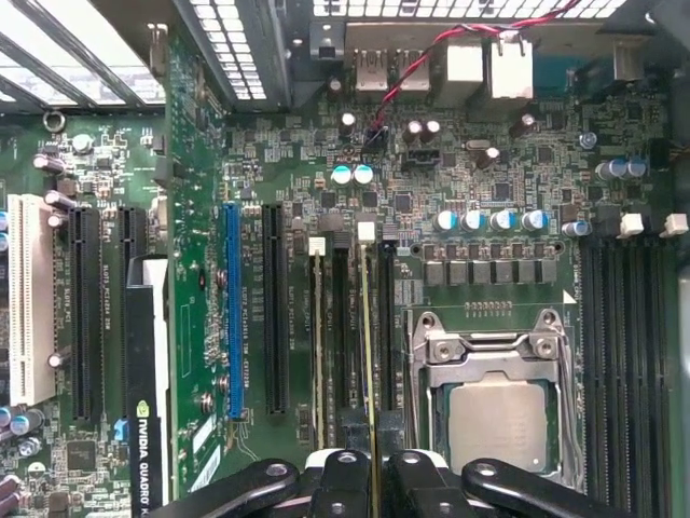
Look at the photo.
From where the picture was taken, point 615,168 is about 18.9cm away.
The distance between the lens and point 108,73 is 15.5cm.
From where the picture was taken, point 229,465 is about 18.6cm away.
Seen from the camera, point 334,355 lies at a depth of 18.8cm.
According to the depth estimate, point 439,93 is 17.8cm from the camera.
